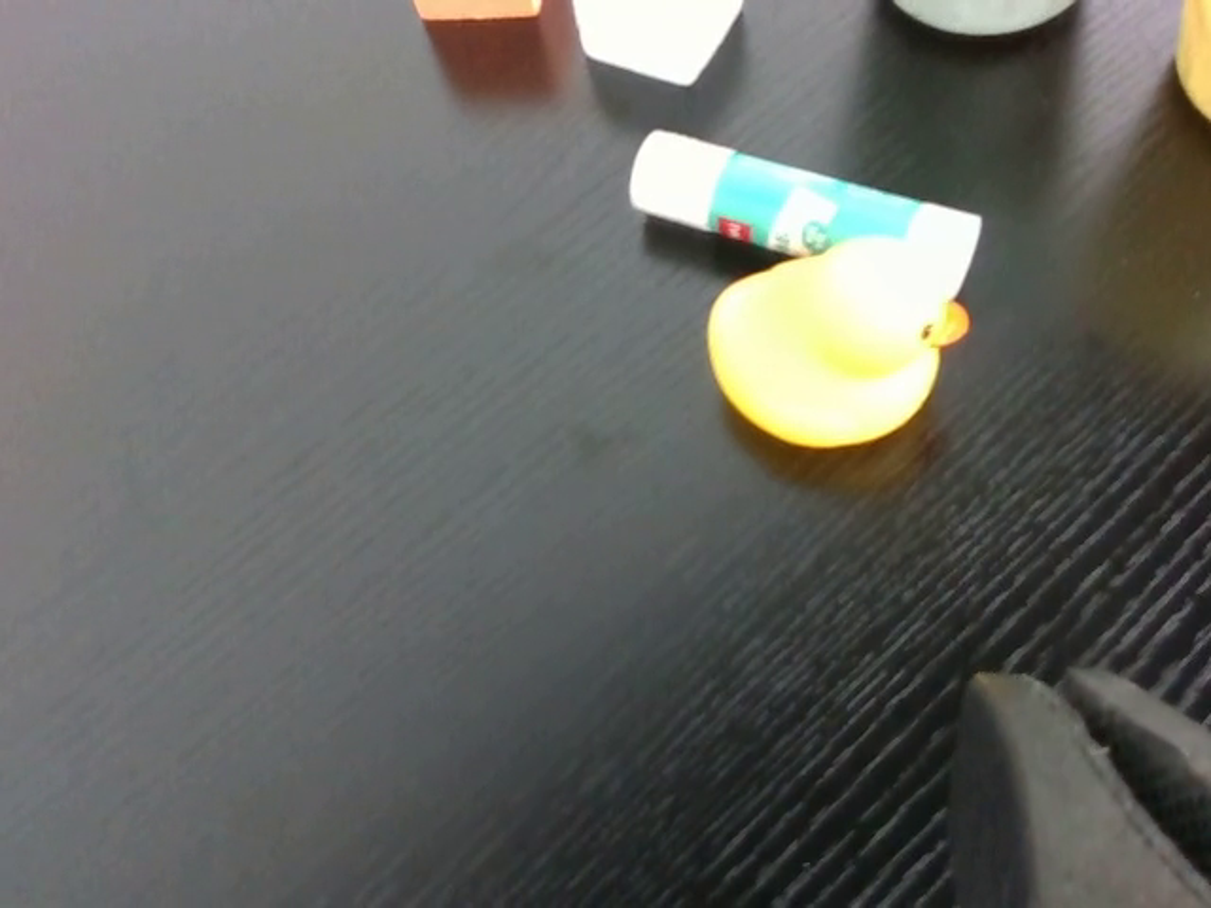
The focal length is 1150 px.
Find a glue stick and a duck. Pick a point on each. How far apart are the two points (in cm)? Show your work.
Glue stick: pixel (695, 184), depth ≈ 26.8 cm
Duck: pixel (825, 345), depth ≈ 22.9 cm
Difference across the image ≈ 4.7 cm
Depth difference = 26.8 − 22.9 = 3.9 cm
Total distance = √(difference across the image² + depth difference²) = √(4.7² + 3.9²) = 6.1 cm
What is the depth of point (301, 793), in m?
0.233
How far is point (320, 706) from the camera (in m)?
0.241
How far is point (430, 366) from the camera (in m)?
0.279
